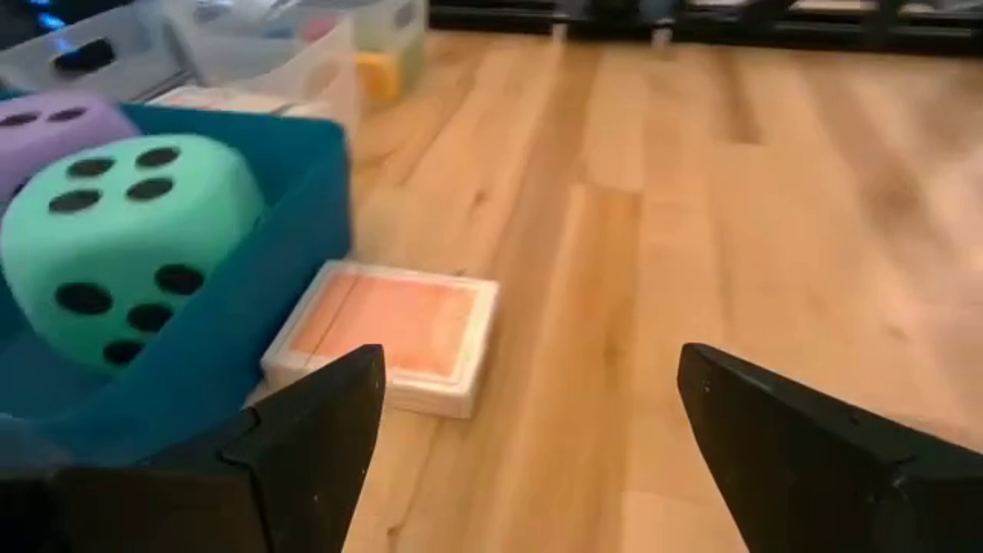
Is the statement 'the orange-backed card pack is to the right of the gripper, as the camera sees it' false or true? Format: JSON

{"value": "false"}

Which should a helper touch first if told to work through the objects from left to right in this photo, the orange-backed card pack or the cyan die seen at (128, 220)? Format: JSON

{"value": "the cyan die"}

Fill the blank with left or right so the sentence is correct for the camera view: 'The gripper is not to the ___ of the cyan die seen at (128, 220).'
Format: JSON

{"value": "left"}

